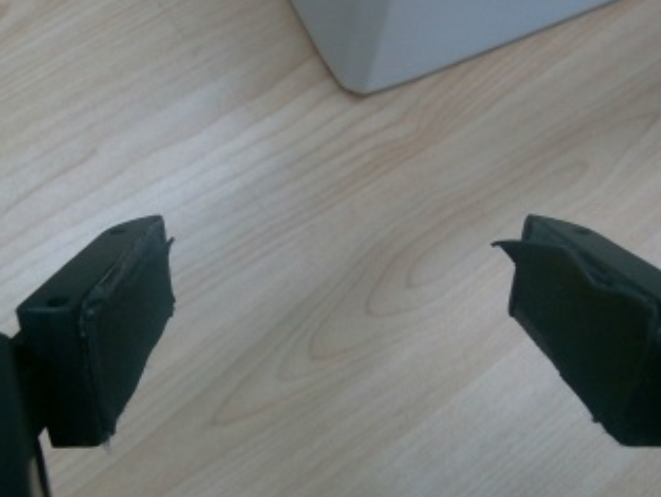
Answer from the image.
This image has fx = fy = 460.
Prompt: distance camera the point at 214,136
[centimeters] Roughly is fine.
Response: 21 centimeters from the camera.

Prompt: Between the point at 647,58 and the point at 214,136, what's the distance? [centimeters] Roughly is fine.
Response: My estimate is 22 centimeters.

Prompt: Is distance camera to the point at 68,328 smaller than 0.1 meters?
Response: yes

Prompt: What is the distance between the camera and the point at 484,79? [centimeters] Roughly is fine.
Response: It's about 23 centimeters away.

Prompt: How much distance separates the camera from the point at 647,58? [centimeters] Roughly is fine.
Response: I'd say 24 centimeters.

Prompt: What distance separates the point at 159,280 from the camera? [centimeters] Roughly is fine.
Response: Somewhere near 10 centimeters.

